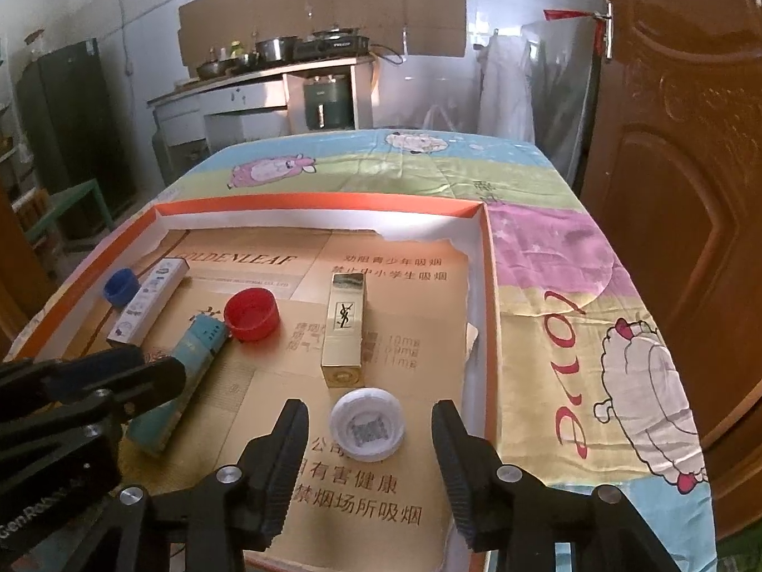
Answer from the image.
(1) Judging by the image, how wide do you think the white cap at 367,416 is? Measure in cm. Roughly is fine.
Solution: 3 cm
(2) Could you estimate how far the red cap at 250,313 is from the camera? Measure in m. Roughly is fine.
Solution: 0.18 m
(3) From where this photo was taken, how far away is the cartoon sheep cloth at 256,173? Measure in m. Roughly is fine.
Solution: 0.39 m
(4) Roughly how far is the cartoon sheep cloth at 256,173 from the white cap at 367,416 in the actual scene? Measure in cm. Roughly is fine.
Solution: 36 cm
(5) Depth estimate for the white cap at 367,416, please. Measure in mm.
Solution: 137 mm
